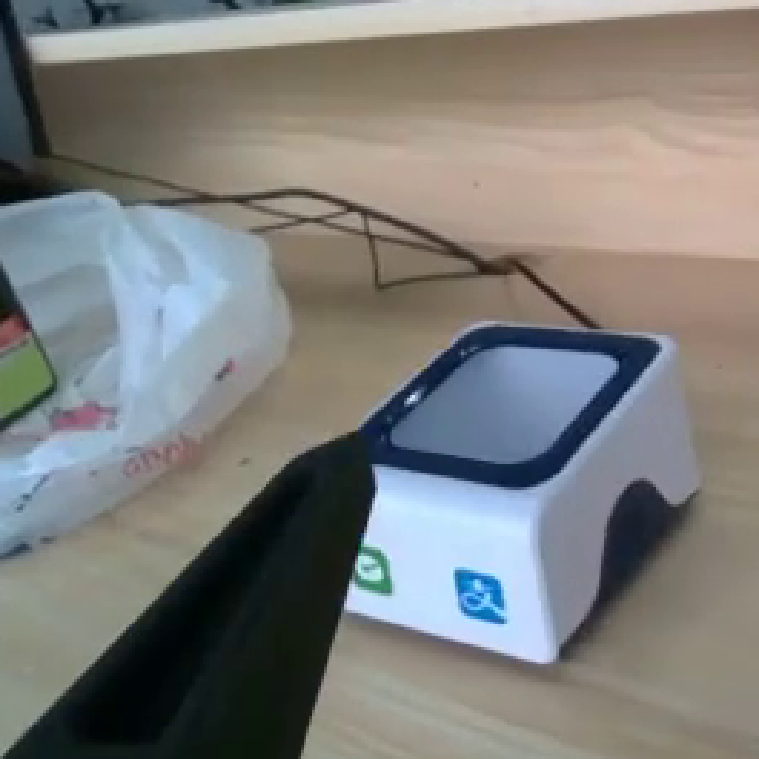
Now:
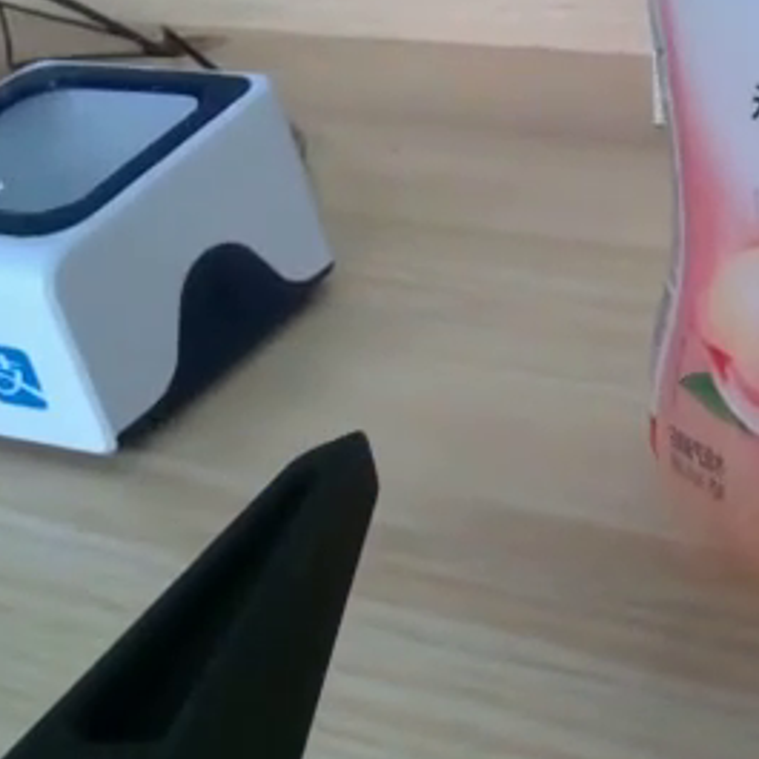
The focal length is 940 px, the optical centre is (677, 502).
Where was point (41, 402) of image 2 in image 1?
[501, 619]
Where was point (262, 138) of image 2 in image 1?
[668, 393]
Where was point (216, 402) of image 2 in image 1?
[618, 614]
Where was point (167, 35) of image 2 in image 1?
[501, 256]
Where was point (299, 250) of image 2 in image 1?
[680, 480]
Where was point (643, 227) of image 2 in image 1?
out of view
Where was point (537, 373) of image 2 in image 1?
out of view
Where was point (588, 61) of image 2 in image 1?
out of view
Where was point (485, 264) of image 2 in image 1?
out of view
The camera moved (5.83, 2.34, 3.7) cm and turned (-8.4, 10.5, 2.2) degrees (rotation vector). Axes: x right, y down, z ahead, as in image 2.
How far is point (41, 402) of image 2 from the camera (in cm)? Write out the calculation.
In image 1: (501, 619)
Lens distortion: small
Without the rotation = (501, 619) rotated by (8.4, -10.5, -2.2) degrees = (318, 493)
Parallax in x = 318 - 41 = 277 px
Pixels from centre = 318 - 677 = -359 px
Depth = (focal length * move right - pixels from centre * move ahead) / parallax = (940 * 5.83 - (-359) * 3.7) / 277 = (5480.2 - (-1328.3)) / 277 = 6808.5 / 277 = 24.6 cm
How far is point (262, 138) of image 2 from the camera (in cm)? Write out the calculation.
In image 1: (668, 393)
Lens distortion: small
Without the rotation = (668, 393) rotated by (8.4, -10.5, -2.2) degrees = (483, 250)
Parallax in x = 483 - 262 = 221 px
Pixels from centre = 483 - 677 = -194 px
Depth = (focal length * move right - pixels from centre * move ahead) / parallax = (940 * 5.83 - (-194) * 3.7) / 221 = (5480.2 - (-717.8)) / 221 = 6198 / 221 = 28.0 cm
